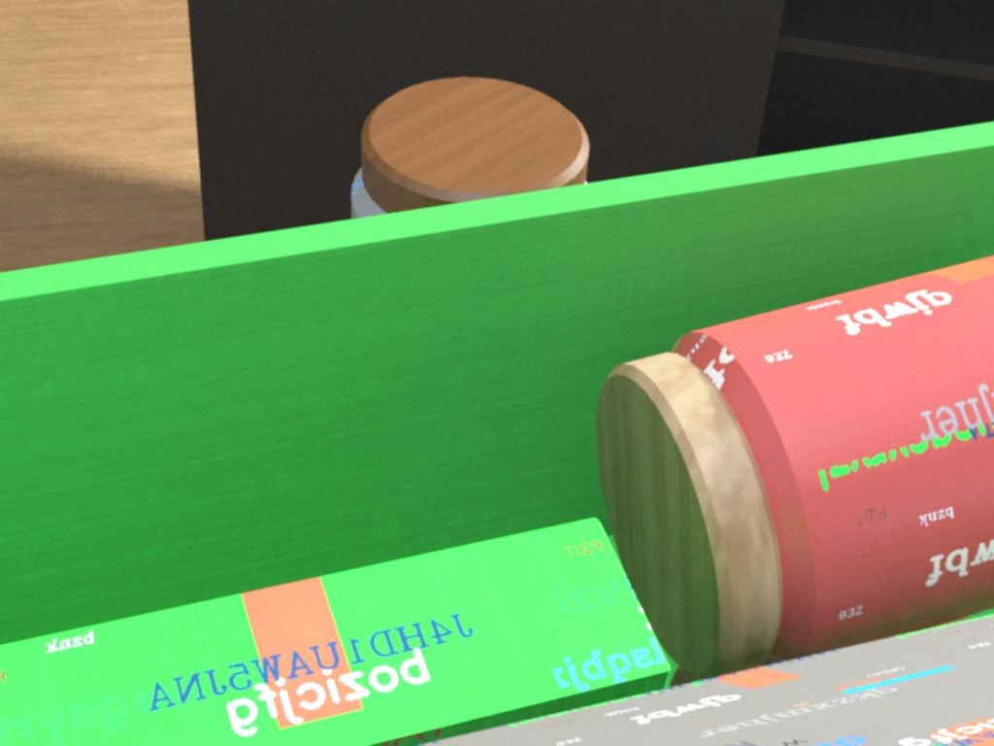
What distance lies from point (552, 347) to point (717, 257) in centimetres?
4.7

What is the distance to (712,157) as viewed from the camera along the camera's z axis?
1.21 meters

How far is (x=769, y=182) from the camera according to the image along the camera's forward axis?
40.4 centimetres

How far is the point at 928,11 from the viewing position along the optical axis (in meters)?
1.19

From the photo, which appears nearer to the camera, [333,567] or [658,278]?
[658,278]

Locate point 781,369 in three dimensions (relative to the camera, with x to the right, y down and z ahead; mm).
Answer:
(62, -1, 357)

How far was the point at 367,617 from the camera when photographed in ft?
1.04

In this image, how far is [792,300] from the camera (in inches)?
17.08

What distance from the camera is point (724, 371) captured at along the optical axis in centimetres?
36.1

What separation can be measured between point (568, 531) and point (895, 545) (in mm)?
72

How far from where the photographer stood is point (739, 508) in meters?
0.34

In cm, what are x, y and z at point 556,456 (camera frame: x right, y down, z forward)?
(1.6, 2.2, 44.2)

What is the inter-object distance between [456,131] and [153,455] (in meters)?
0.12

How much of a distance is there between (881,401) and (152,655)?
0.16m

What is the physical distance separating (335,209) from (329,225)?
93.4 cm

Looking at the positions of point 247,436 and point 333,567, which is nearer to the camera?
point 247,436

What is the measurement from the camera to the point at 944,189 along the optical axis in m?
0.43

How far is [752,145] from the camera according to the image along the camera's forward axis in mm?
1194

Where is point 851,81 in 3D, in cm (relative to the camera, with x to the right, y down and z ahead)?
(30.4, -25.0, 140.9)
